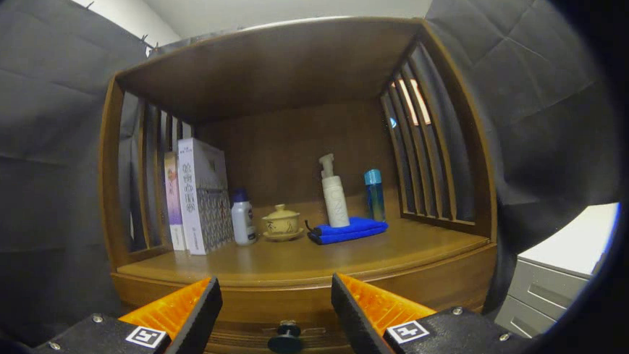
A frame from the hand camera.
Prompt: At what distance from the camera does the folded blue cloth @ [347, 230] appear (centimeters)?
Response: 42.4

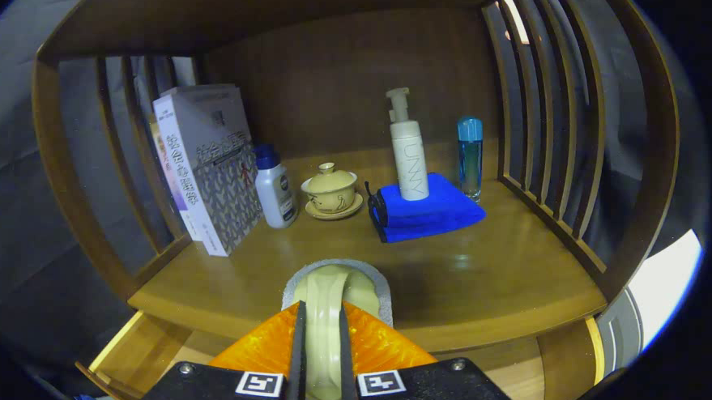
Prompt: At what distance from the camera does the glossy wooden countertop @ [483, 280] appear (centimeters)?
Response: 22.9

